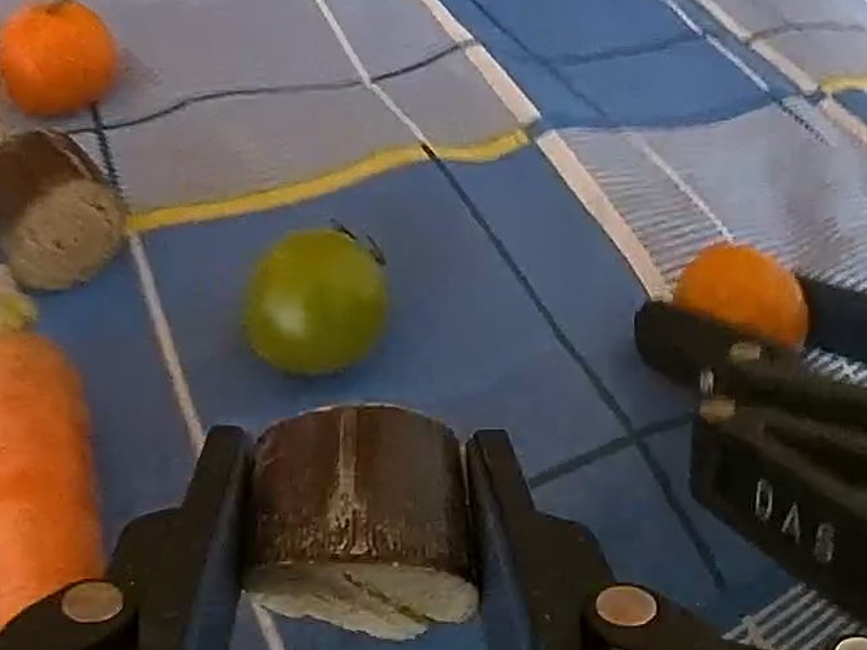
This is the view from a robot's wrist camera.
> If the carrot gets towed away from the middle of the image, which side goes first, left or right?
Left
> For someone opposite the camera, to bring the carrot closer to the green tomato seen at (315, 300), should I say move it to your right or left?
Left
